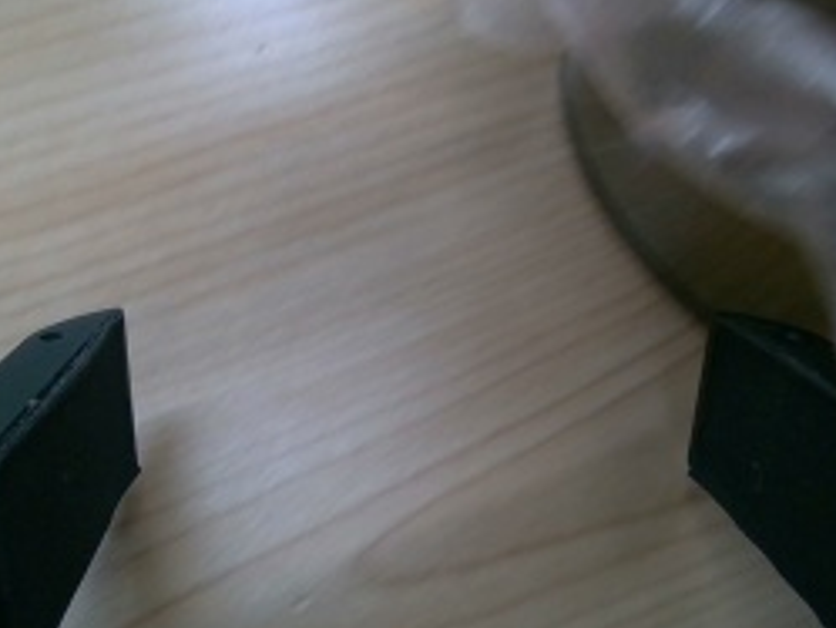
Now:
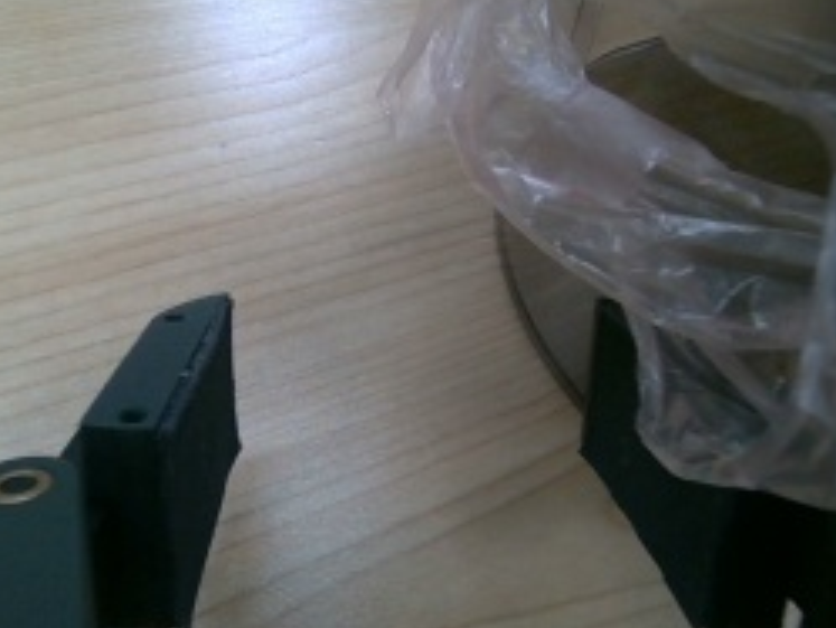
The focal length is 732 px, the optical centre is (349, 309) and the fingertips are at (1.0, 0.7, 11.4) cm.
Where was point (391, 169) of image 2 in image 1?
[448, 61]
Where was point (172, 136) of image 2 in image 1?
[206, 40]
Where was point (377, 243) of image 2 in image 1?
[437, 142]
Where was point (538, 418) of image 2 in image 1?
[631, 313]
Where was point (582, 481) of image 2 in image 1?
[683, 382]
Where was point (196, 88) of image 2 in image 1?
out of view
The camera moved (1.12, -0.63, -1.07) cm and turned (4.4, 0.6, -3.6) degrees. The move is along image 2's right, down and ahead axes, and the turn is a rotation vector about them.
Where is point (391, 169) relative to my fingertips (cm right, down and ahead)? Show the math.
Same point in image 1: (448, 61)
Lens distortion: small
With the camera's turn undone = (448, 61) rotated by (-4.4, -0.6, 3.6) degrees = (451, 129)
Shift in x = 451 - 391 = 60 px
Pixels from centre = 451 - 349 = 102 px
Depth = (focal length * move right - pixels from centre * move ahead) / shift = (732 * 1.12 - 102 * (-1.07)) / 60 = (819.84 - (-109.14)) / 60 = 928.98 / 60 = 15.5 cm
Right of the camera = (x - centre x) * depth / focal length = (391 - 349) * 15.5 / 732 = 0.9 cm
Down from the camera = (y - centre y) * depth / focal length = (169 - 309) * 15.5 / 732 = -3.0 cm
From the fingertips = (right, down, depth) - fingertips = (0.9, -3.0, 15.5) - (1.0, 0.7, 11.4) = (-0.1, -3.7, 4.1) cm
Would closing now pinch that exact spot? no
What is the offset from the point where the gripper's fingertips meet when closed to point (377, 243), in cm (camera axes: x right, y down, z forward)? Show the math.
Same point in image 1: (437, 142)
Lens distortion: small
With the camera's turn undone = (437, 142) rotated by (-4.4, -0.6, 3.6) degrees = (436, 206)
Shift in x = 436 - 377 = 59 px
Pixels from centre = 436 - 349 = 87 px
Depth = (focal length * move right - pixels from centre * move ahead) / shift = (732 * 1.12 - 87 * (-1.07)) / 59 = (819.84 - (-93.09)) / 59 = 912.93 / 59 = 15.5 cm
Right of the camera = (x - centre x) * depth / focal length = (377 - 349) * 15.5 / 732 = 0.6 cm
Down from the camera = (y - centre y) * depth / focal length = (243 - 309) * 15.5 / 732 = -1.4 cm
From the fingertips = (right, down, depth) - fingertips = (0.6, -1.4, 15.5) - (1.0, 0.7, 11.4) = (-0.4, -2.1, 4.1) cm
Would closing now pinch that exact spot? no
